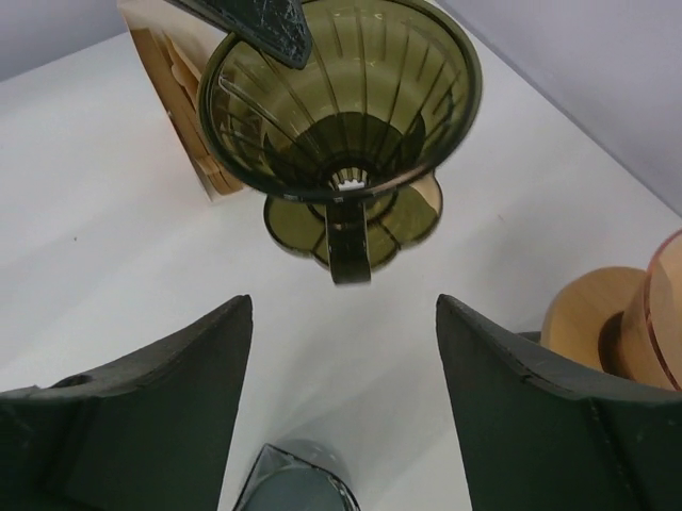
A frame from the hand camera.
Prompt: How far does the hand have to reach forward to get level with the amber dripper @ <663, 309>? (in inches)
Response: about 0.6 inches

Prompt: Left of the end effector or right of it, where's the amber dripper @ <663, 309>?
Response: right

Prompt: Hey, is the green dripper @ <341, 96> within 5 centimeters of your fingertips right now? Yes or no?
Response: no

